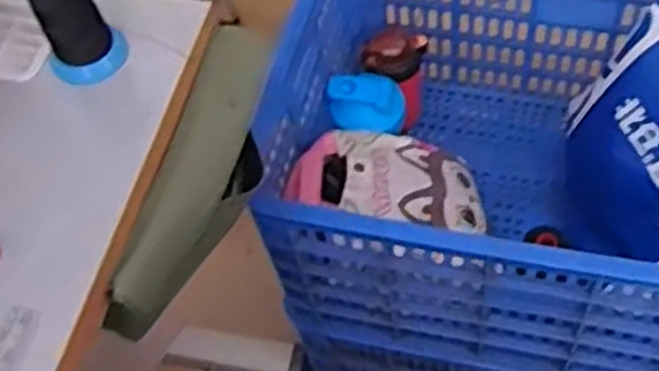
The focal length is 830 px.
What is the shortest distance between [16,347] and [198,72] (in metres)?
0.25

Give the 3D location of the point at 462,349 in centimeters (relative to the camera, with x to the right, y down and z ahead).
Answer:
(15.5, 19.1, 96.3)

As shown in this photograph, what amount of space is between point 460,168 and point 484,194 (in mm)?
93

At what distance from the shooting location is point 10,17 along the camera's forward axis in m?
0.70

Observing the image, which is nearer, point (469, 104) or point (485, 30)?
point (485, 30)

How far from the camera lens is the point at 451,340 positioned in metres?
0.95

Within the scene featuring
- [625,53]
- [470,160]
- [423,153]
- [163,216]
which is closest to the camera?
[163,216]

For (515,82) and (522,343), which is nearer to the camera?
(522,343)

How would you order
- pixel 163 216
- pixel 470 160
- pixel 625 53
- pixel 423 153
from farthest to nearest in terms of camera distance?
pixel 470 160
pixel 423 153
pixel 625 53
pixel 163 216

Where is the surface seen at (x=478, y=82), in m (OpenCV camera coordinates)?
(0.206, -0.142, 1.131)

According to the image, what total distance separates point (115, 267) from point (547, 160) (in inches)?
27.61

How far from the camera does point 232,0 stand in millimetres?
1562

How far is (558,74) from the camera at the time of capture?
107.9cm

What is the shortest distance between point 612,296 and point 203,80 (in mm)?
425

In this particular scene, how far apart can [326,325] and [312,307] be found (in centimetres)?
4.8

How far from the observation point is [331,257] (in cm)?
83.5

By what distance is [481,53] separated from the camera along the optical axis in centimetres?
109.2

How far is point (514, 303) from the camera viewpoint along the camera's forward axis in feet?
2.72

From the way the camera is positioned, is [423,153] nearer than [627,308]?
No

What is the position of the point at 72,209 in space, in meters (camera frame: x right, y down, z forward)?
(-0.223, 0.020, 0.731)

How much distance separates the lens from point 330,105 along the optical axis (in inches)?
38.58

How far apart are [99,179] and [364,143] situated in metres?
0.33

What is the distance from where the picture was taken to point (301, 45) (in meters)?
0.87
